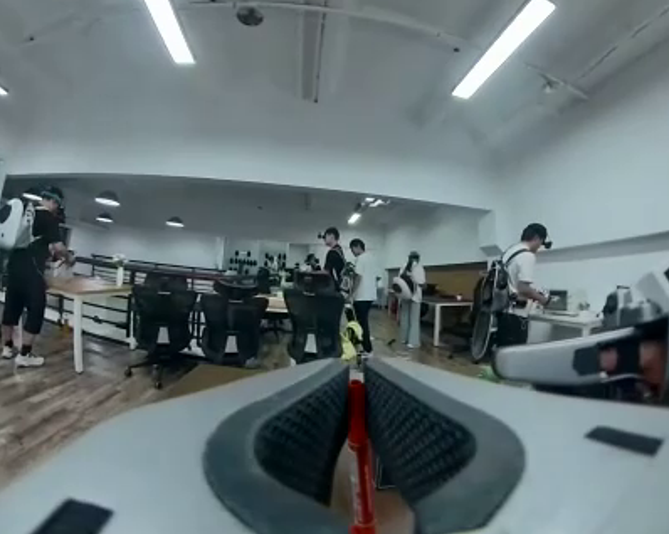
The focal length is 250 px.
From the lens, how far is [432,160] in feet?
10.183

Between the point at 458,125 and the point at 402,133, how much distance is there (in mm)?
897

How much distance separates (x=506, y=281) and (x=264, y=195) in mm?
4258

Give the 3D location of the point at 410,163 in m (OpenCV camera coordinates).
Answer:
(1.019, -1.368, 3.075)

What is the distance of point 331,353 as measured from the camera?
6.846 ft

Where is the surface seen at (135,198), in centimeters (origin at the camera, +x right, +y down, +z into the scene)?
(-406.5, -124.1, 430.7)

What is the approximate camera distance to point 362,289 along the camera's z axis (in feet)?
11.147

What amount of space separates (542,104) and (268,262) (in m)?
5.112

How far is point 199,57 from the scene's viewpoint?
231.0 centimetres

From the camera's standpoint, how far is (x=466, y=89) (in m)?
1.802

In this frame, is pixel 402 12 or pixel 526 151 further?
pixel 526 151

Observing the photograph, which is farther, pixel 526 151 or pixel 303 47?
pixel 526 151

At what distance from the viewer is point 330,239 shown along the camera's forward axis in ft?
11.525

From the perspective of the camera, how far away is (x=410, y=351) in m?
3.703

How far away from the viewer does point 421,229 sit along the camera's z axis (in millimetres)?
5125

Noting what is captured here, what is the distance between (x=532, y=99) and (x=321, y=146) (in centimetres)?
267.4

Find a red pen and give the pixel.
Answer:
(360, 474)

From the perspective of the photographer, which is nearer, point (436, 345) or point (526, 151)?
point (526, 151)
